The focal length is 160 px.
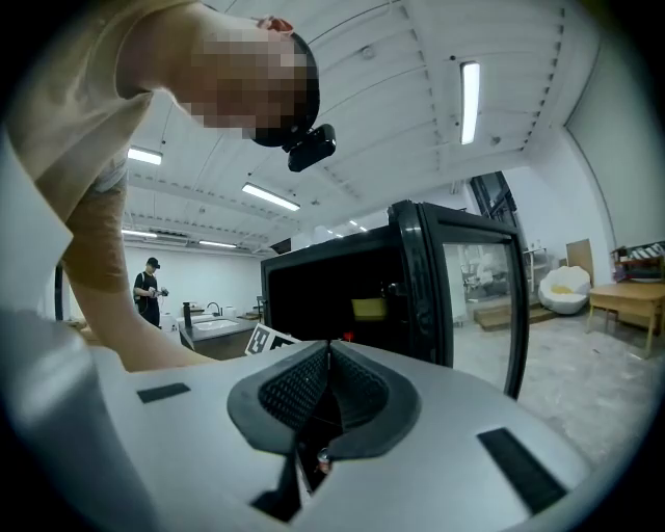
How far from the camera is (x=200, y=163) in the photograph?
178.4cm

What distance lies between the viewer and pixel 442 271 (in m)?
0.158

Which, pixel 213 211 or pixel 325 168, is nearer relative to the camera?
pixel 325 168

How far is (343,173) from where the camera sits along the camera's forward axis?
263.7 cm

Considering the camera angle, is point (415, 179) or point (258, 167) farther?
point (415, 179)

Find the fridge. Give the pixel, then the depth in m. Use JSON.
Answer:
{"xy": [353, 301], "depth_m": 0.425}

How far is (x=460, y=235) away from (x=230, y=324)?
4.410 ft

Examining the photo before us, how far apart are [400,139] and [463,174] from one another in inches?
62.84

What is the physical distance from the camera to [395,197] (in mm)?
3307

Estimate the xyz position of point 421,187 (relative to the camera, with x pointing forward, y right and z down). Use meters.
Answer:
(2.862, 1.879, -1.568)

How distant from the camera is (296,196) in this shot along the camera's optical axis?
3.207m

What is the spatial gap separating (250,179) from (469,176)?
4127 millimetres

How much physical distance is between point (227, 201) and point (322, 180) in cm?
213.6

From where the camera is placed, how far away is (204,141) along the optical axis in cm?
145.4

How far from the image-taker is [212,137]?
1440 millimetres

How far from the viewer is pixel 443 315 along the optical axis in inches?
5.92

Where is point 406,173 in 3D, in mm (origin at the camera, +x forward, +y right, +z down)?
(2680, 1473, -1755)

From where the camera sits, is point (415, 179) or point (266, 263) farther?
point (415, 179)
